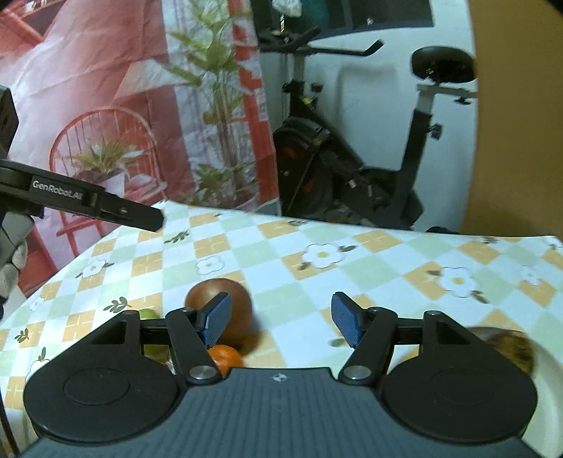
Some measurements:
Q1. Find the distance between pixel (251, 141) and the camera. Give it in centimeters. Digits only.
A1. 102.3

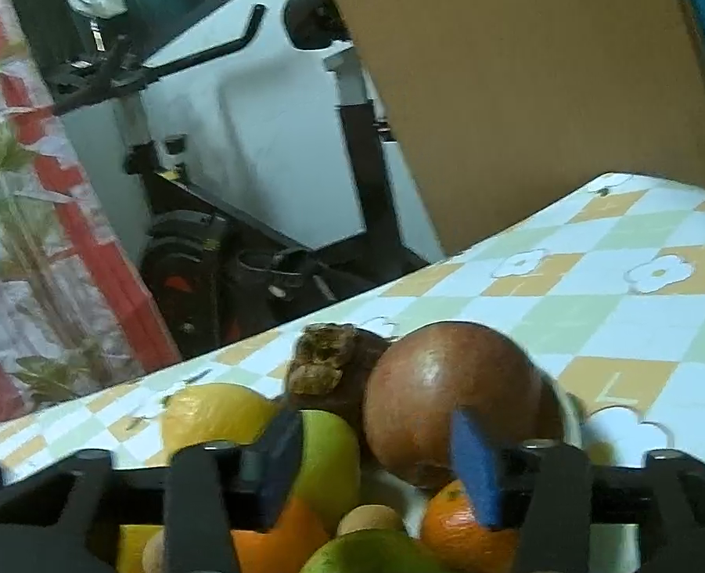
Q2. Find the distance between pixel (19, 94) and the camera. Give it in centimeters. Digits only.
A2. 105.0

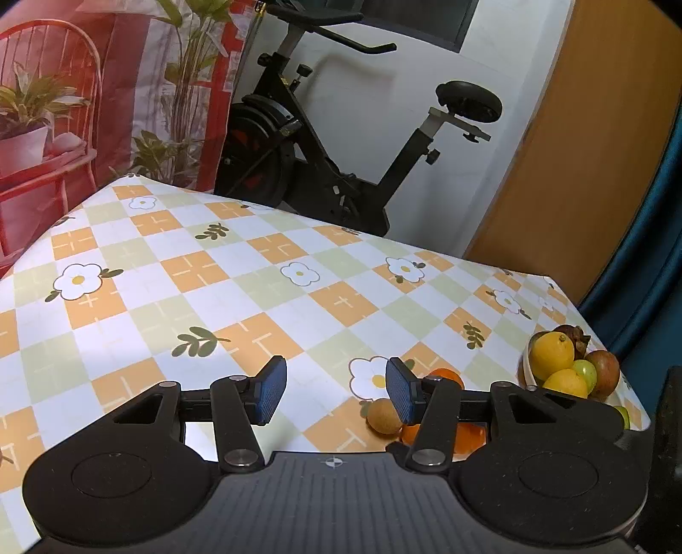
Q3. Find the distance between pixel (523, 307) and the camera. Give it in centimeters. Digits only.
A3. 42.6

